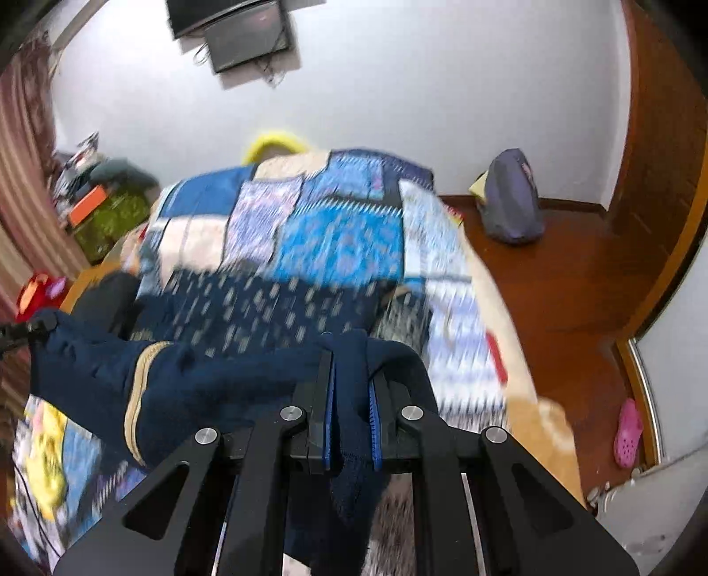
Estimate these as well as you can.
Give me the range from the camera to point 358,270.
449 mm
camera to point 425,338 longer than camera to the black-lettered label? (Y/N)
not visible
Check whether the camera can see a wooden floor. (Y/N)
Y
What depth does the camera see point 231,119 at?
1084 mm
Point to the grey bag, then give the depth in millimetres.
509,200, 1046 mm
